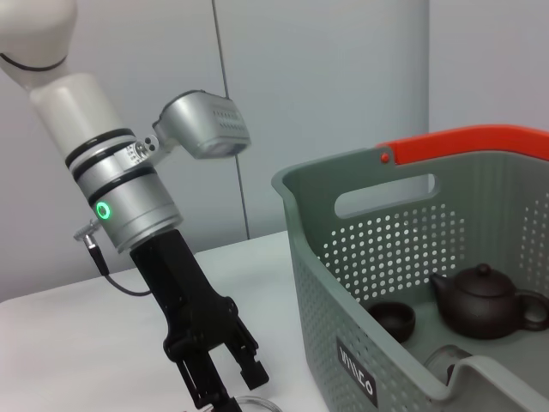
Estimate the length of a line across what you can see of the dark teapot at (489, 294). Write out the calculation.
True span: about 6.9 cm
Edge pixels: (485, 264), (497, 337)
Apparent span = sqrt((497 - 485)^2 + (337 - 264)^2) = 74 px
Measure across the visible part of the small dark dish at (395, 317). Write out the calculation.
True span: about 4.2 cm
Edge pixels: (382, 303), (412, 332)
Apparent span = sqrt((412 - 382)^2 + (332 - 303)^2) = 42 px
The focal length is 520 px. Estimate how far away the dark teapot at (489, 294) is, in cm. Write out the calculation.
Distance from the camera = focal length * true span / apparent span = 520 * 6.9 / 74 = 48.5 cm
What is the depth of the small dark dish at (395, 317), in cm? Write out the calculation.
Distance from the camera = focal length * true span / apparent span = 520 * 4.2 / 42 = 52.0 cm
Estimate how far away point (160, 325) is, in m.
0.60
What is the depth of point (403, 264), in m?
0.54
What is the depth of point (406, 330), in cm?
50.8
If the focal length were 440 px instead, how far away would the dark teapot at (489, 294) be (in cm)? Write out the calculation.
Distance from the camera = focal length * true span / apparent span = 440 * 6.9 / 74 = 41.0 cm
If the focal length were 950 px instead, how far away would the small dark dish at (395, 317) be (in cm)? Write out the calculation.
Distance from the camera = focal length * true span / apparent span = 950 * 4.2 / 42 = 95.0 cm
